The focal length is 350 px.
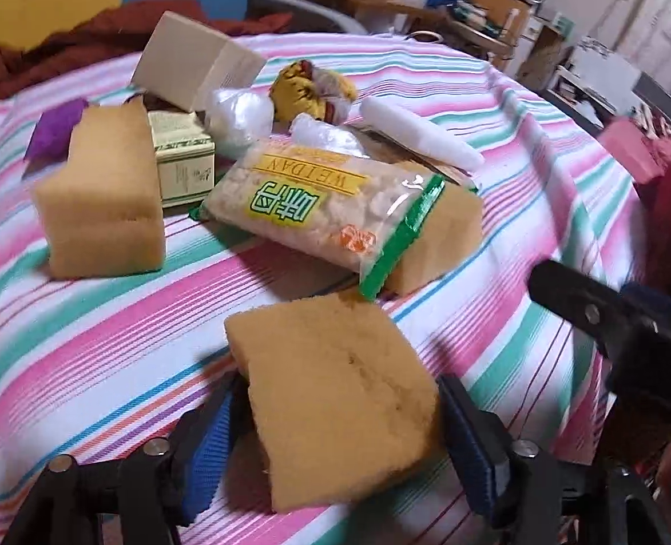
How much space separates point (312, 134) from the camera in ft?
0.61

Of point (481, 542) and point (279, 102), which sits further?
point (279, 102)

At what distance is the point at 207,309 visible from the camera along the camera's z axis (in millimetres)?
137

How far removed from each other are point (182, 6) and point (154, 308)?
0.55 meters

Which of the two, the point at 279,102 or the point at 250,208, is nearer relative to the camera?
the point at 250,208

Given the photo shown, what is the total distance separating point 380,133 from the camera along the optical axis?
0.20 m

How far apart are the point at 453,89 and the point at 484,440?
1.504 ft

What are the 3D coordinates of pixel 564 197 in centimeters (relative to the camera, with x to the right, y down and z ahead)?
(19.0, -6.4, 24.3)

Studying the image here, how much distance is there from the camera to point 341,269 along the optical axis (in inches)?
6.56

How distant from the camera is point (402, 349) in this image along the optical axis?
0.11m

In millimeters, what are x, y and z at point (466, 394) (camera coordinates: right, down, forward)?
(40, 37, 97)

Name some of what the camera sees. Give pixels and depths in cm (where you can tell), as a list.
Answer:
- green-edged snack bag (325, 210): 13.4 cm
- tan sponge (342, 398): 9.8 cm
- cream box (193, 61): 15.9 cm
- small green-and-cream box (182, 158): 14.6 cm
- striped tablecloth (33, 341)
- yellow wrapper (310, 90): 21.7 cm

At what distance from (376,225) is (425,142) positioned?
0.10 metres

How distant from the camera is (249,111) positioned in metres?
0.17

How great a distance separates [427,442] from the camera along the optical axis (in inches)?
3.71

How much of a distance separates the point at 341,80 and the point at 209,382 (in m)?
0.22

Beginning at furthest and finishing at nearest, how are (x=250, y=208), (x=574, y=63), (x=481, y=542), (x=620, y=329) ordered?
(x=574, y=63)
(x=250, y=208)
(x=481, y=542)
(x=620, y=329)

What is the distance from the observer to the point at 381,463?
3.46 inches
